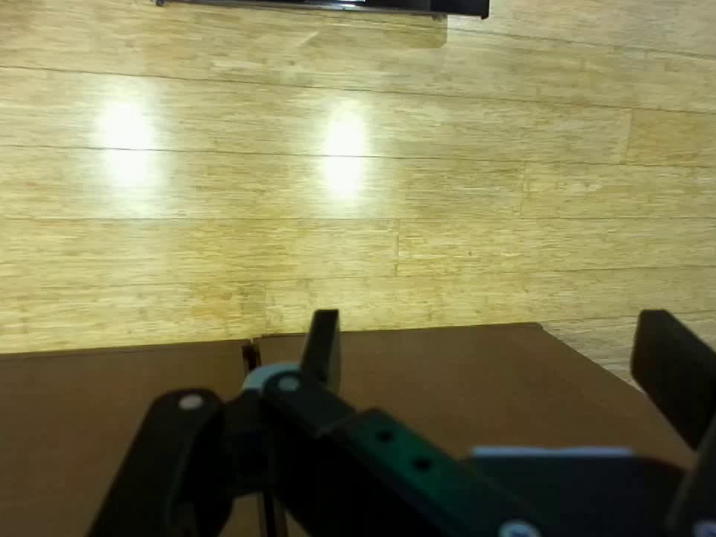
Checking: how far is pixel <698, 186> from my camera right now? 4.8 feet
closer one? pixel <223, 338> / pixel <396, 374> pixel <396, 374>
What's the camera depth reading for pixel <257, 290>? 4.1 feet
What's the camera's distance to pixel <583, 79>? 4.3 feet
